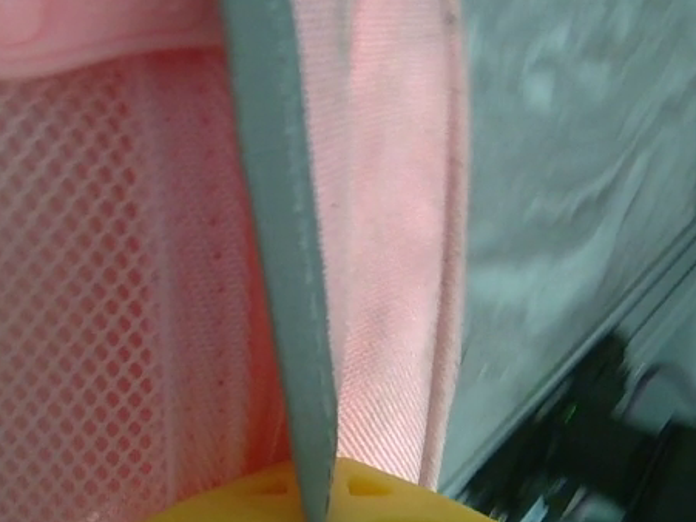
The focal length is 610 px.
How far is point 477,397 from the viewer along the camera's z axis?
38.0 centimetres

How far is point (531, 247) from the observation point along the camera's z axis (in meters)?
0.39

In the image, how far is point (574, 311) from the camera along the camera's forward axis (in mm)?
446

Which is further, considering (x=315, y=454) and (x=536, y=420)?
(x=536, y=420)

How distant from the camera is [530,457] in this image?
432mm

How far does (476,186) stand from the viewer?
33.4 centimetres

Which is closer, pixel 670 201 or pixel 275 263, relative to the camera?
pixel 275 263

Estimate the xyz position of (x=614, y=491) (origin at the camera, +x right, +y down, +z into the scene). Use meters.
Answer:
(0.171, 0.149, 0.401)

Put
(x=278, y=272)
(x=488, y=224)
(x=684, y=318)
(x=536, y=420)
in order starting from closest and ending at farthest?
(x=278, y=272), (x=488, y=224), (x=536, y=420), (x=684, y=318)

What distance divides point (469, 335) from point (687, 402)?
17.00 inches

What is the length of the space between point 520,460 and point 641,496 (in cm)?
7.6

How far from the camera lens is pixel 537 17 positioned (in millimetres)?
337

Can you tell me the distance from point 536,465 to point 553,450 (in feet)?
0.05

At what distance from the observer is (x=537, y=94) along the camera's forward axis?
1.163 feet

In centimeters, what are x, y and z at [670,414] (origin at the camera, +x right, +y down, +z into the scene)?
(32.8, 15.7, 64.1)

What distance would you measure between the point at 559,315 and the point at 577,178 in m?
0.10

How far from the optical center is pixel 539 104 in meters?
0.36

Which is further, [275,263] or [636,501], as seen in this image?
[636,501]

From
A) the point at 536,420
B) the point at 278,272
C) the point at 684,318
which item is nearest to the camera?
the point at 278,272

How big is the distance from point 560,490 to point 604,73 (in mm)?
300

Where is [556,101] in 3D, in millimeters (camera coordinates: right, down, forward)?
(122, -94, 368)

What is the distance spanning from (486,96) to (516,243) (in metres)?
0.10

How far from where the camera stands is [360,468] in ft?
0.28
